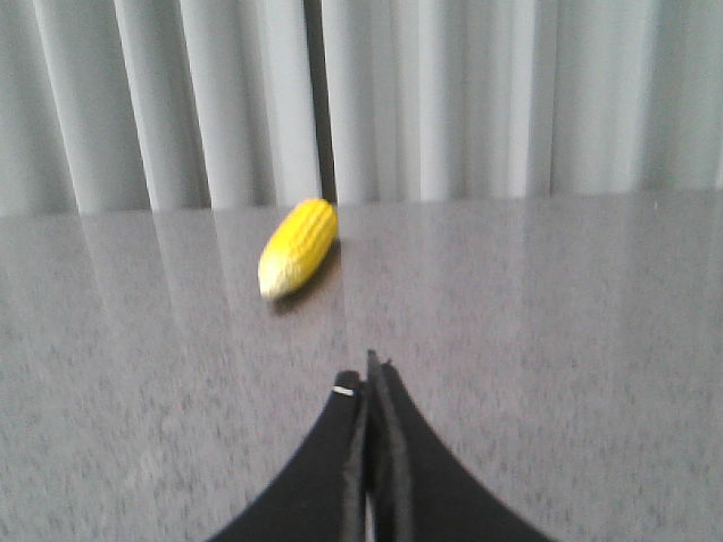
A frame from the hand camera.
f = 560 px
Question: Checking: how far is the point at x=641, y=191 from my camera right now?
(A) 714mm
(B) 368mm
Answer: A

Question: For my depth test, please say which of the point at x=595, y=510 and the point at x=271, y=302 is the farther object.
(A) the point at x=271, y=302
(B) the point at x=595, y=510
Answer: A

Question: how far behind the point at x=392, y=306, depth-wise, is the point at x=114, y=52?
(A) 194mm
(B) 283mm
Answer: B

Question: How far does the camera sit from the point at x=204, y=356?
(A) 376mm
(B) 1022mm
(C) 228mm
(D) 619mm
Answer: A

